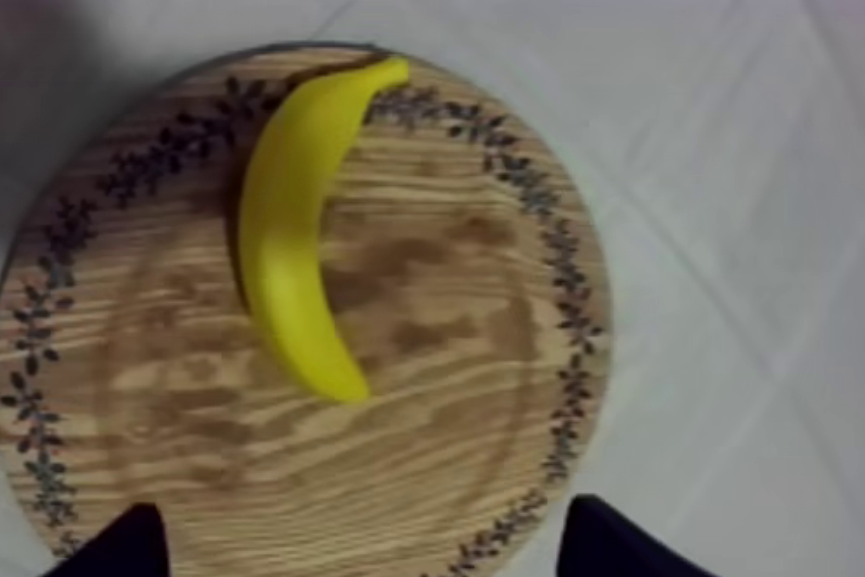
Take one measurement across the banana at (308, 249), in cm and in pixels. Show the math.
Real span ≈ 13.4 cm
Edge pixels: (294, 377), (330, 70)
Apparent span = √((330 - 294)² + (377 - 70)²) = 309 px
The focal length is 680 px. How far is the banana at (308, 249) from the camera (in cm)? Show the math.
Distance = focal length · real span / apparent span = 680 · 13.4 / 309 = 29.5 cm
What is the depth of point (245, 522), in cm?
32.8
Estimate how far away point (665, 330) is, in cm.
39.2
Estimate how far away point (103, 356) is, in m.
0.282
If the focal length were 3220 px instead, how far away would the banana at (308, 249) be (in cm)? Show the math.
Distance = focal length · real span / apparent span = 3220 · 13.4 / 309 = 139.6 cm
